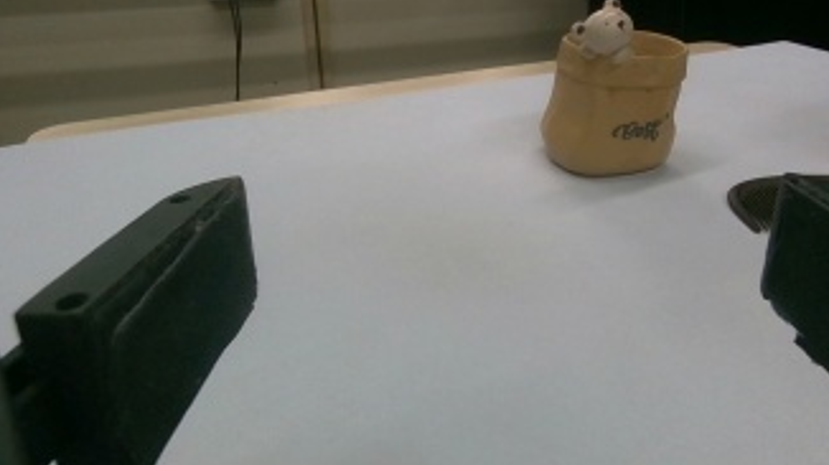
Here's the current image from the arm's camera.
- More than 9 cm wide: is that true of the pot? True or false?
= false
- What distance separates the comb from the camera? In centimeters, please. Digits only.
= 32.2
